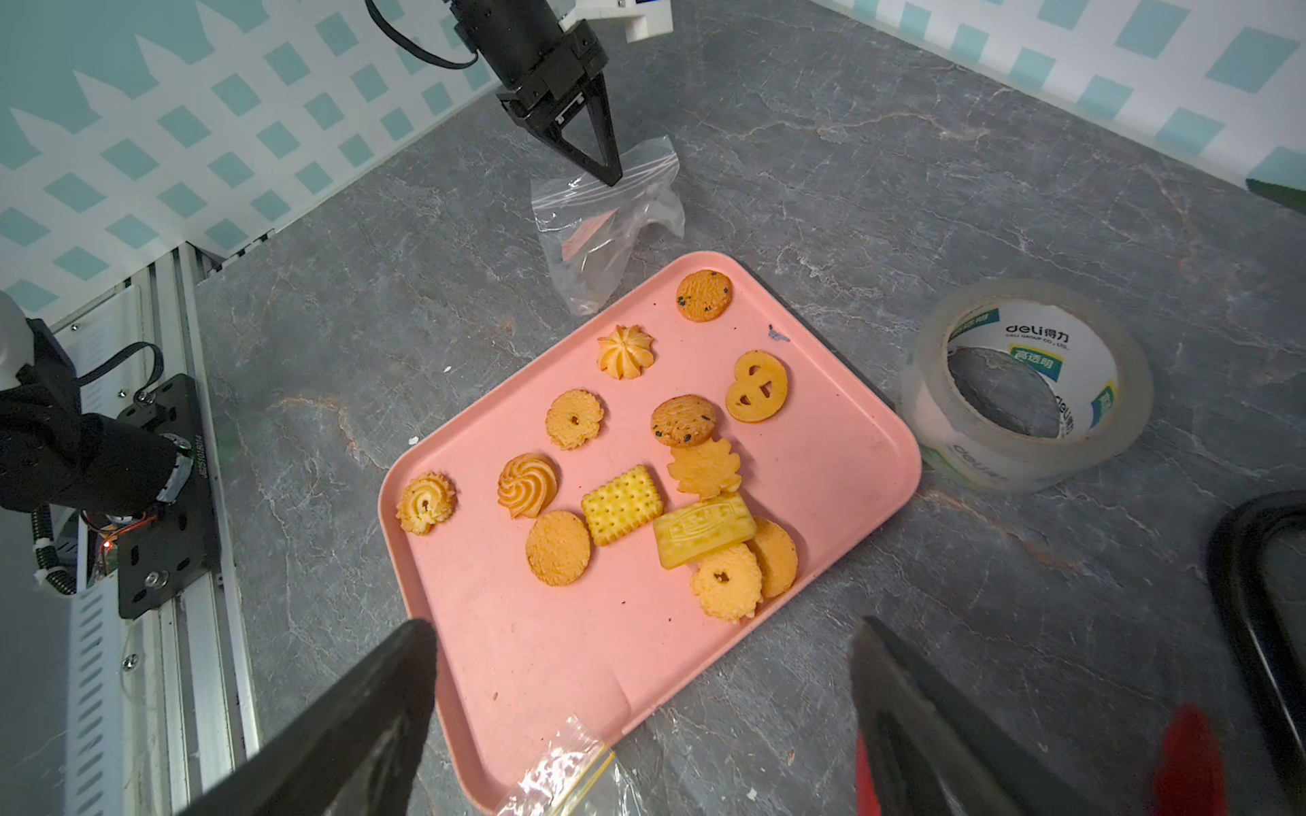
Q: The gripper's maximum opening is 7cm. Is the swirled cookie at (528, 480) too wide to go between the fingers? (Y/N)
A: N
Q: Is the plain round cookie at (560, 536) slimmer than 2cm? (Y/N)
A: N
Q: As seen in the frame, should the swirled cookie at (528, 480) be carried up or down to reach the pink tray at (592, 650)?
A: Down
